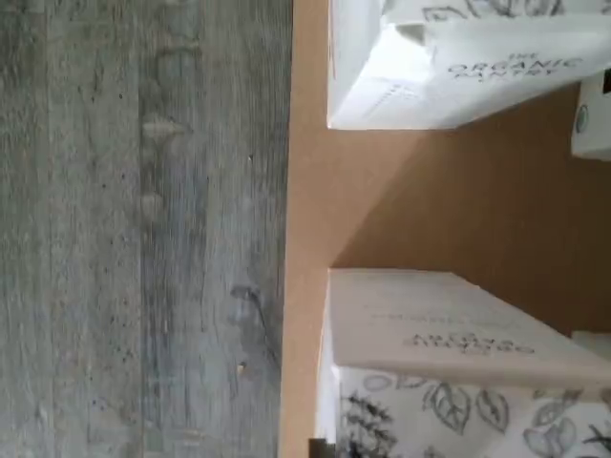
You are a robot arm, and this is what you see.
Estimate the true distance between point (223, 71) and point (367, 16). No need to be exact. Answer in a sentence.
=> Measured point to point, point (223, 71) and point (367, 16) are 24 centimetres apart.
Looking at this photo, is point (553, 284) farther from the camera than point (275, 55)?
=> No
Tell me the distance between the camera and point (223, 71). No need to be exact. Tell me briefly.
=> Point (223, 71) has a depth from the camera of 36 centimetres.
camera-to-point (360, 223) minus camera-to-point (367, 16)? No need to be exact. Answer in a sentence.
=> Subtracting the depth of point (367, 16) from that of point (360, 223) gives 16 centimetres.
is the camera less than 20 centimetres away from point (82, 99)
=> No
I want to know how far point (185, 148) is from the camera. No need to be exact. Tell me briefly.
=> The scene depth at point (185, 148) is 36 centimetres.
If I drew a straight line from point (185, 148) to point (360, 223), how long would it be? No need to be exact. Tell me briefly.
=> As the crow flies, point (185, 148) to point (360, 223) is 13 centimetres.
